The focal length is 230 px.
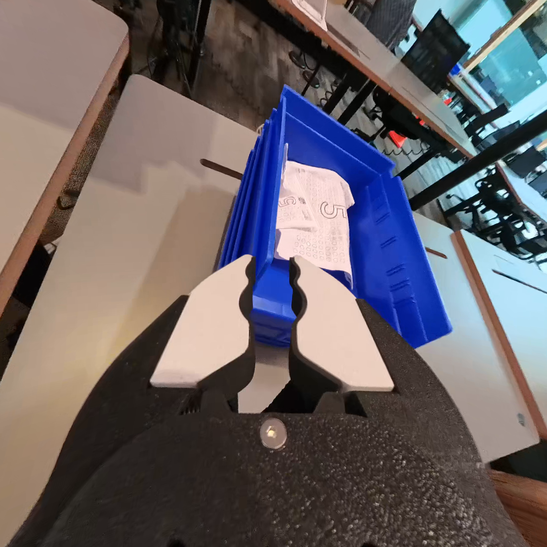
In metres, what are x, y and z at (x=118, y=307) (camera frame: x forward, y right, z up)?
(0.298, -0.201, -0.044)

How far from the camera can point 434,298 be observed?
0.252m

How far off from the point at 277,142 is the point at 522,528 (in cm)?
115.5

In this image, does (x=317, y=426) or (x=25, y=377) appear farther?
(x=25, y=377)

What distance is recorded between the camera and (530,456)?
1016 millimetres

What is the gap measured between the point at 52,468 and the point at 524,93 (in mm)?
7690

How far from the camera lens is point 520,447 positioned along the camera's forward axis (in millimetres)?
623

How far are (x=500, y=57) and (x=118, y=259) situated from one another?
303.08 inches

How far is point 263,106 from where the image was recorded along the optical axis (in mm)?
2032

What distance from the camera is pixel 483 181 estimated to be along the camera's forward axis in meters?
3.122

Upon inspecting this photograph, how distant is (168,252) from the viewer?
358mm

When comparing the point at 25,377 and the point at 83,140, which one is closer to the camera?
the point at 25,377

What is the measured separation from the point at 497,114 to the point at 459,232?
13.896ft

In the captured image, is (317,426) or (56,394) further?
(56,394)

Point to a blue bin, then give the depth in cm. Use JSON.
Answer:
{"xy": [385, 251], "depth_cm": 32.2}

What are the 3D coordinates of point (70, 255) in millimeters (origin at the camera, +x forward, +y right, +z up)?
(294, -260, 23)

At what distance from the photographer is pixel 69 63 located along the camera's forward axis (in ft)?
1.023

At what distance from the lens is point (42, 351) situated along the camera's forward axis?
24.8cm
